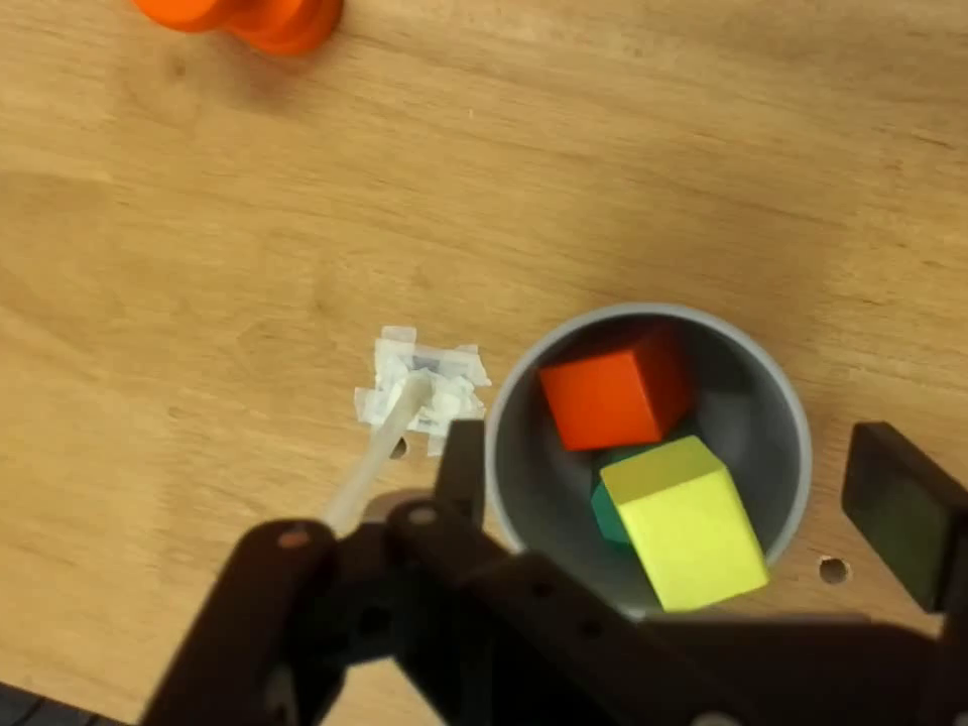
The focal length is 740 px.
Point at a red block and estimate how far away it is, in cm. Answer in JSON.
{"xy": [603, 406], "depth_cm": 21.2}
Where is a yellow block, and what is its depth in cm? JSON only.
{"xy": [695, 540], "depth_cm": 19.1}
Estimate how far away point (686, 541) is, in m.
0.192
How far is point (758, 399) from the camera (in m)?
0.234
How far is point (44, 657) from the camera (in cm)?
30.9
